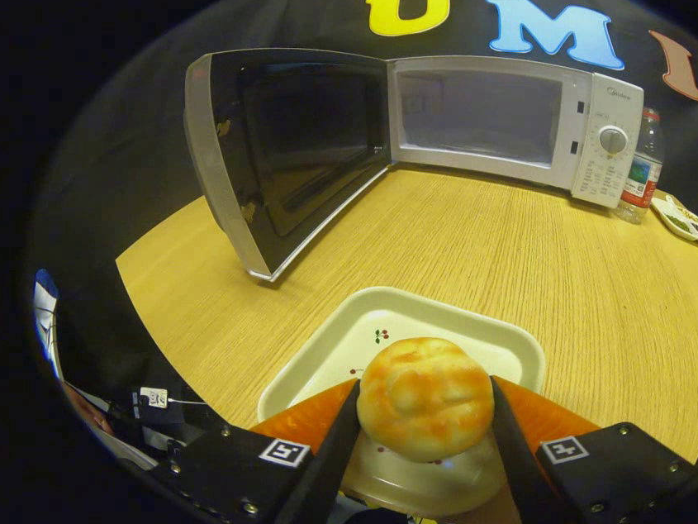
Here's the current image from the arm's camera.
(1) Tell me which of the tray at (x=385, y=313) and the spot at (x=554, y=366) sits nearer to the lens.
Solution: The spot at (x=554, y=366).
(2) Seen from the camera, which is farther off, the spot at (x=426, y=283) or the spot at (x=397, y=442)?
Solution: The spot at (x=426, y=283).
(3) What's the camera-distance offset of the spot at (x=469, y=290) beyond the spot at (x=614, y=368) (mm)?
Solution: ~102 millimeters.
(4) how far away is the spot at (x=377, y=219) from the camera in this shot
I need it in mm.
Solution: ~341 millimeters.
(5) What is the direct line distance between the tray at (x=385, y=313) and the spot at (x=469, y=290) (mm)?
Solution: ~76 millimeters.
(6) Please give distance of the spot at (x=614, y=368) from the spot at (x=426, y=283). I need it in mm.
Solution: ~183 millimeters.
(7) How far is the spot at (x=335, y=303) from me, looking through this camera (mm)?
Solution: ~236 millimeters.
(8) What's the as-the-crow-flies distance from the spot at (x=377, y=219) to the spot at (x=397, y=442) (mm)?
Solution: ~293 millimeters.
